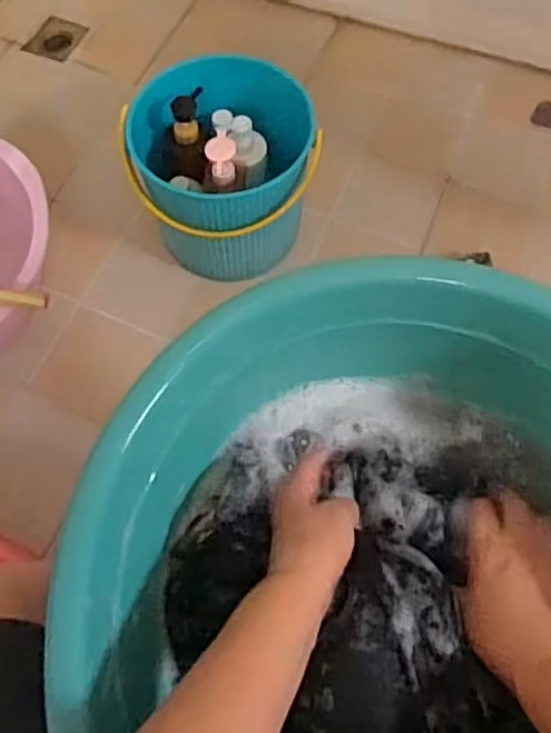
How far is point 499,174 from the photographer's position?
119.5 cm

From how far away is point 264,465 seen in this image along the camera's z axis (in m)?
0.570

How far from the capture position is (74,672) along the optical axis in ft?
1.384

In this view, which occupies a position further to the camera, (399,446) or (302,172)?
(302,172)

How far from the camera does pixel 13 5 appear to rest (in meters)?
1.289

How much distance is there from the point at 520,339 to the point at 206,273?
58.9 cm

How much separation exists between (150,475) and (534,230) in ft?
2.551

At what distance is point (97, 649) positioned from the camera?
443 millimetres

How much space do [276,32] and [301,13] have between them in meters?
0.081

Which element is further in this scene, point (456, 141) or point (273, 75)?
point (456, 141)

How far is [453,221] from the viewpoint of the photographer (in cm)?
111.1

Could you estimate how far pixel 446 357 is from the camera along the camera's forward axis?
1.995ft

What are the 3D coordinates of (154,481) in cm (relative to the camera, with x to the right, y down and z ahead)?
(-8.5, 7.3, 50.6)

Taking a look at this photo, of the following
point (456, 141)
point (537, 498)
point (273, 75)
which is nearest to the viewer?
point (537, 498)

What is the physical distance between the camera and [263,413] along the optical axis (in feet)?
1.915

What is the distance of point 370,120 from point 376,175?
148 mm

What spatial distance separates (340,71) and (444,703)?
105.6 cm

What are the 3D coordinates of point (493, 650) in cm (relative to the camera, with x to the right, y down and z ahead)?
(13.7, 17.1, 51.7)

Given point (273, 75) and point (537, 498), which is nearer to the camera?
point (537, 498)

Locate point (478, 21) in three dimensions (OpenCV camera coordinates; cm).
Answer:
(35.7, -60.2, 114.1)

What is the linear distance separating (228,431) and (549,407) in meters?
0.252

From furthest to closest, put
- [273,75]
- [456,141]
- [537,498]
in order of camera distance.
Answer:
1. [456,141]
2. [273,75]
3. [537,498]

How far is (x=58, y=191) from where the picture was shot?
1151 millimetres
